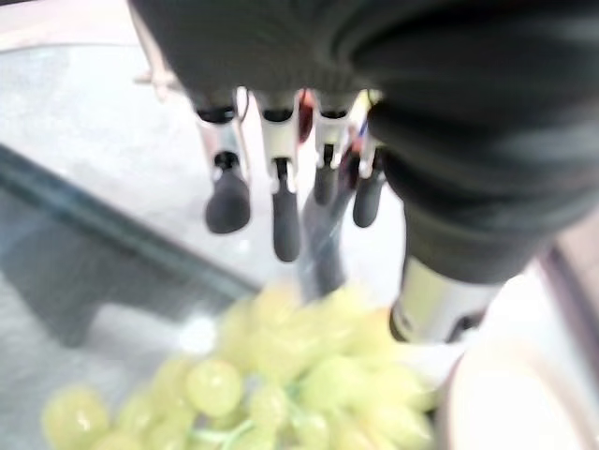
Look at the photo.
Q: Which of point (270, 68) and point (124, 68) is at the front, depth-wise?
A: point (270, 68)
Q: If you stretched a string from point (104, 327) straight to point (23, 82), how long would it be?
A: approx. 0.295 meters
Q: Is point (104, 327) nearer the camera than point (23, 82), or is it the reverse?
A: point (104, 327)
